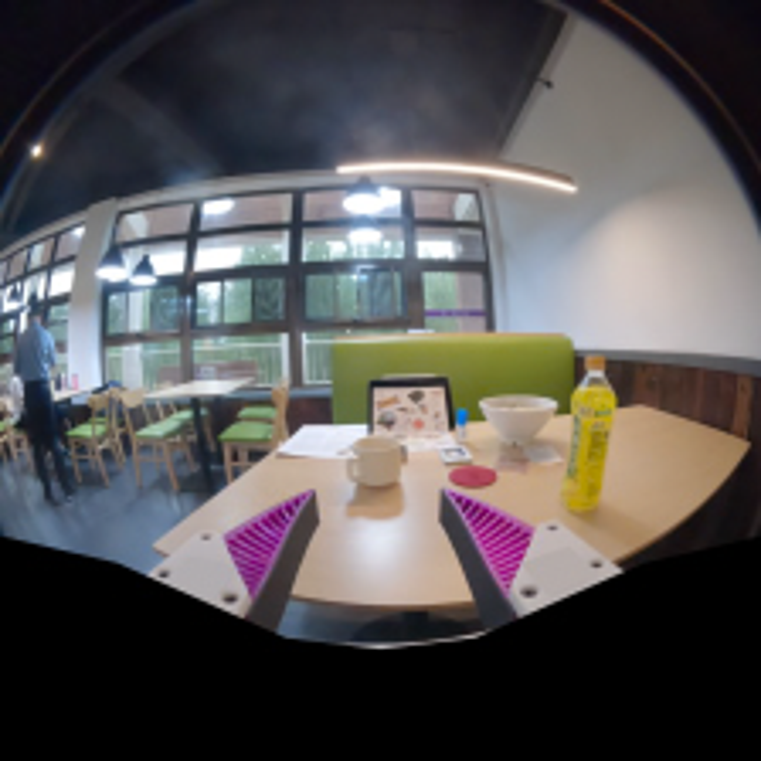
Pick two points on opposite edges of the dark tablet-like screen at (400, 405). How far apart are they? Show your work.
Actual span ≈ 24.4 cm
Opposite edges: (368, 405), (450, 405)
Apparent span = 450 - 368 = 82 px
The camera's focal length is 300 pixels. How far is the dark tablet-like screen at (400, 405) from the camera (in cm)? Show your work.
Distance from the camera = focal length · actual span / apparent span = 300 · 24.4 / 82 = 89.3 cm
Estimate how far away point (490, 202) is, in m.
2.400
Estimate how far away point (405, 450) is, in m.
0.677
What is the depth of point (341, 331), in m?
2.877
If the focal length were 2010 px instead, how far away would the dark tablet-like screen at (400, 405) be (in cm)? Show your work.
Distance from the camera = focal length · actual span / apparent span = 2010 · 24.4 / 82 = 598.1 cm
